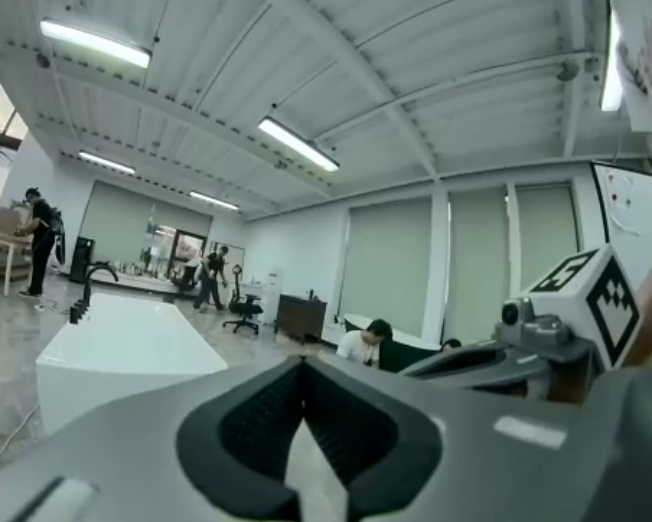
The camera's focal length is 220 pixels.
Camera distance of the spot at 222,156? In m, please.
3.16 m
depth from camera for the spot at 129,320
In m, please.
0.99 m
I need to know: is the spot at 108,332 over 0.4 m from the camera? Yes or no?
yes
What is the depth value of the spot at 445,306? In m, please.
2.62 m
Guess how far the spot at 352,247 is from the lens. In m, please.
3.83 m
